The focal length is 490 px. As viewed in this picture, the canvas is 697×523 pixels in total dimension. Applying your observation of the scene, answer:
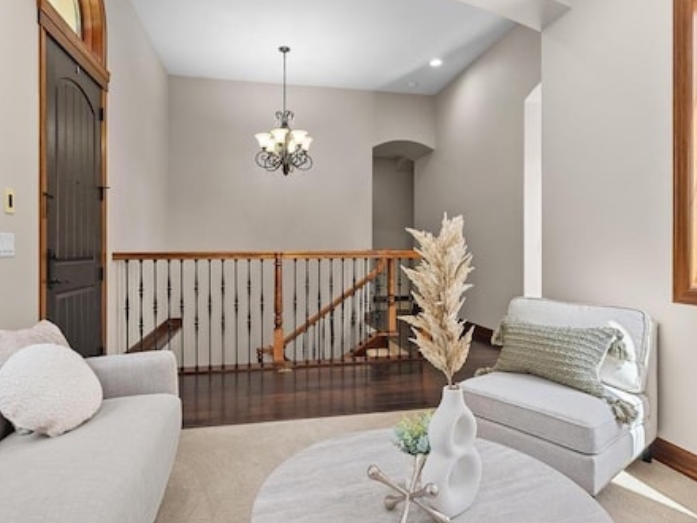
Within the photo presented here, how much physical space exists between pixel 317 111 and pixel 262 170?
111cm

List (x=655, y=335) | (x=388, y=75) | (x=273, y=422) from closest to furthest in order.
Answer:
1. (x=655, y=335)
2. (x=273, y=422)
3. (x=388, y=75)

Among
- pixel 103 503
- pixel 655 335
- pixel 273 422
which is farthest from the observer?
pixel 273 422

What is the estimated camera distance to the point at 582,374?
7.59 ft

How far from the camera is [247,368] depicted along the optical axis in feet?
14.2

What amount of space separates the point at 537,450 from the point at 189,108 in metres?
5.79

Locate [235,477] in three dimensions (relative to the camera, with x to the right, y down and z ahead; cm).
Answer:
(-54, 102, 232)

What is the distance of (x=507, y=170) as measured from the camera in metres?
5.10

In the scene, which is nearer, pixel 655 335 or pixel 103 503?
pixel 103 503

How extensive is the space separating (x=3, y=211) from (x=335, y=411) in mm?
2208

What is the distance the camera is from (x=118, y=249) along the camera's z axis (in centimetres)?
417

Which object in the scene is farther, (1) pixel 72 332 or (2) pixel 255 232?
(2) pixel 255 232

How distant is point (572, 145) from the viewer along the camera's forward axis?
3.19m

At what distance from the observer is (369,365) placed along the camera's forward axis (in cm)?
452

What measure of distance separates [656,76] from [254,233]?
16.2ft

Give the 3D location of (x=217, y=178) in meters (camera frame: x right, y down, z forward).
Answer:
(-1.72, -1.10, 6.40)

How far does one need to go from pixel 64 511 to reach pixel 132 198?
385cm

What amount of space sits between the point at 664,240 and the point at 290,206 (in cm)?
481

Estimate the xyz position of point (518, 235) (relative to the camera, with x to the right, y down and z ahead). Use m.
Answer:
(1.71, -0.26, 4.91)

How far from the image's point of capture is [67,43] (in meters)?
3.04

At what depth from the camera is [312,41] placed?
16.8 feet

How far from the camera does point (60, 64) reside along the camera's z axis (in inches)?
119

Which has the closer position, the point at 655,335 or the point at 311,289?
the point at 655,335
